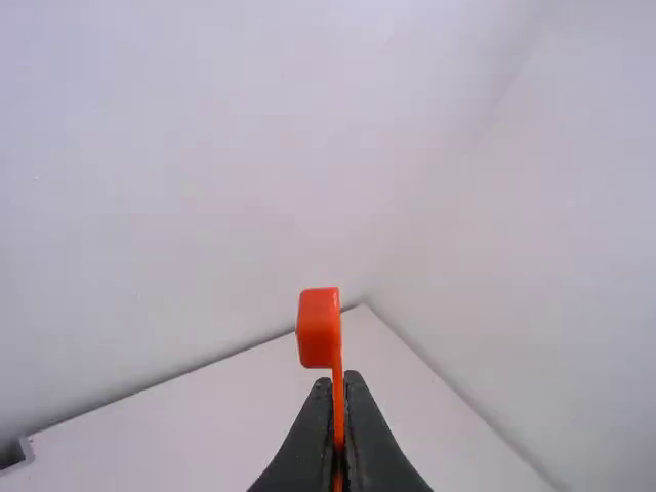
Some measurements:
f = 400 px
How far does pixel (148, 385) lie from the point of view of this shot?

591 millimeters

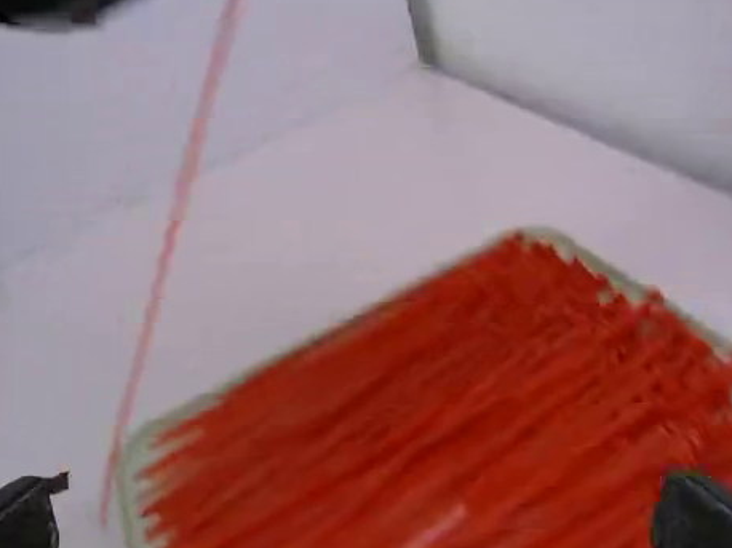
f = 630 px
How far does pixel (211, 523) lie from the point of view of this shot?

376 millimeters

